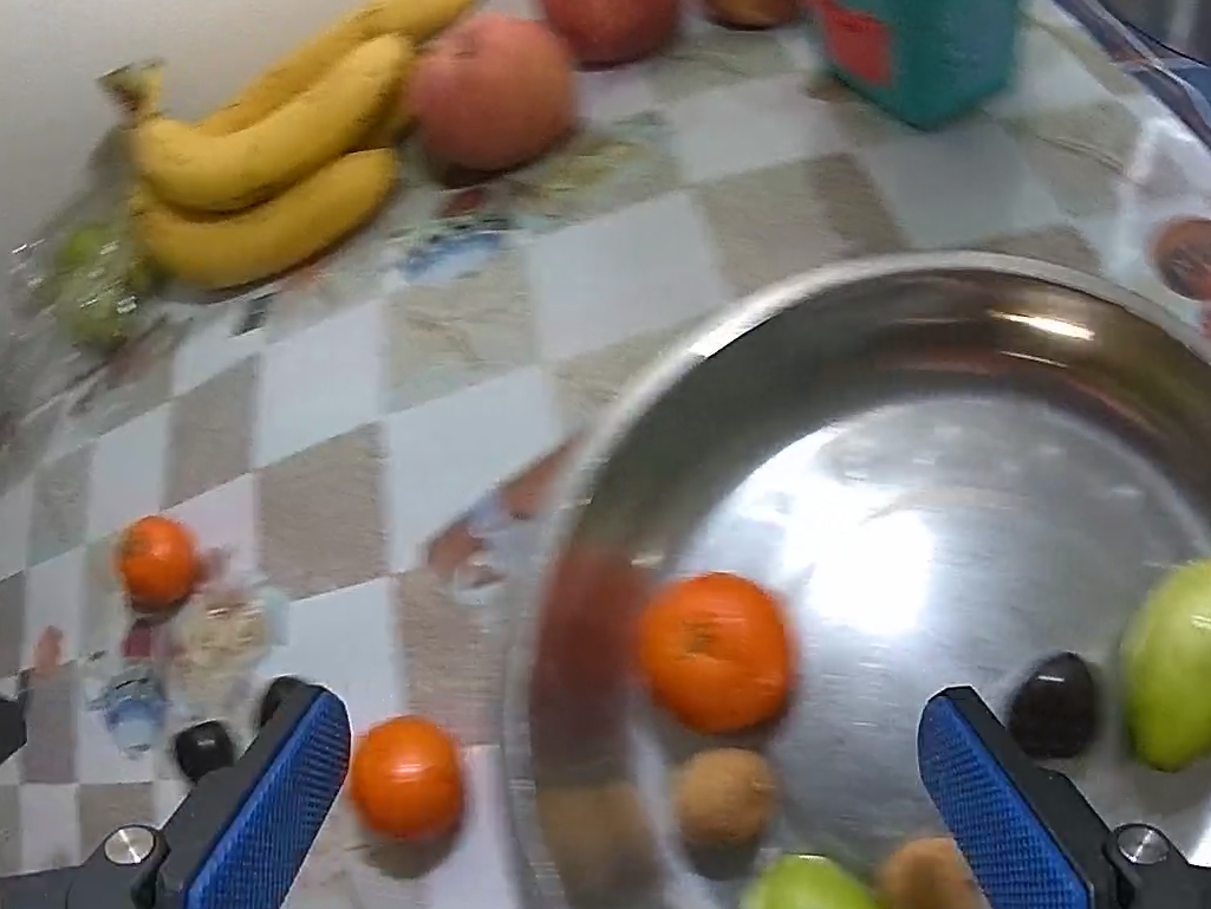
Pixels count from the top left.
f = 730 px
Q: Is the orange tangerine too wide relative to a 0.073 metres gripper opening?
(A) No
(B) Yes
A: A
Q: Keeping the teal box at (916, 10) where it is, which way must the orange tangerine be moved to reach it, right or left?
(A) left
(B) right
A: B
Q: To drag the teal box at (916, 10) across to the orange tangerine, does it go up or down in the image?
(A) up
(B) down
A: B
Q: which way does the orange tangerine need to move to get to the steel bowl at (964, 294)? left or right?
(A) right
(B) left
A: A
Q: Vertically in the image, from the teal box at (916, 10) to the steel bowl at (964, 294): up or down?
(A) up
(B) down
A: B
